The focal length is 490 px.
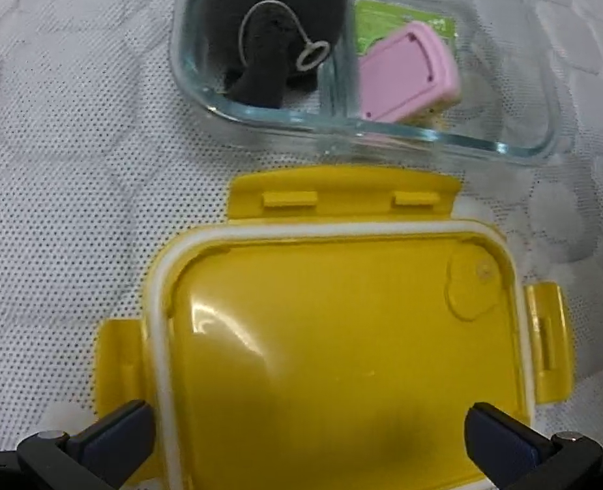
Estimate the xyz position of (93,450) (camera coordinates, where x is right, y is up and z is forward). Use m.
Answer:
(-0.049, -0.047, 0.100)

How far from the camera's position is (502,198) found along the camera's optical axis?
0.851 feet

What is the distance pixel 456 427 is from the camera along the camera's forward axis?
21.4 cm

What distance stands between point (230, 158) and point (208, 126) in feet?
0.066

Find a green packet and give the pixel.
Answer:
[385,21]

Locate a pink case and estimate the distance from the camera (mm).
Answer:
(405,73), 206 mm

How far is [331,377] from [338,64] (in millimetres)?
142

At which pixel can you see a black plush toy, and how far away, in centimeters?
(274,1), 17.7 centimeters

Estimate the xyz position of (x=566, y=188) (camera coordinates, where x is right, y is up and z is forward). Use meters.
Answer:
(0.170, 0.039, 0.280)

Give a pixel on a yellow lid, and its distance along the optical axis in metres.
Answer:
(326, 373), 0.203 metres

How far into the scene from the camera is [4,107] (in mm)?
195

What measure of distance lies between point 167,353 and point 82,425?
4.7 centimetres

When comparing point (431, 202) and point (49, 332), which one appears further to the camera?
point (431, 202)

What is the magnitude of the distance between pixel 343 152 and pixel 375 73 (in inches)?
1.66

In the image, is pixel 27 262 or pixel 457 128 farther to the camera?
pixel 457 128

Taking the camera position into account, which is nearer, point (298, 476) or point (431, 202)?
point (298, 476)

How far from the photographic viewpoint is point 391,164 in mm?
245

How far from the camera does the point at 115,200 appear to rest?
20.1 cm

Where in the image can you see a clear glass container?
(535,119)

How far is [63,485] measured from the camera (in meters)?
0.072

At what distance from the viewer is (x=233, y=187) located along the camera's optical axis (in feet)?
0.663

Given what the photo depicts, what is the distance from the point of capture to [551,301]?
0.238 m
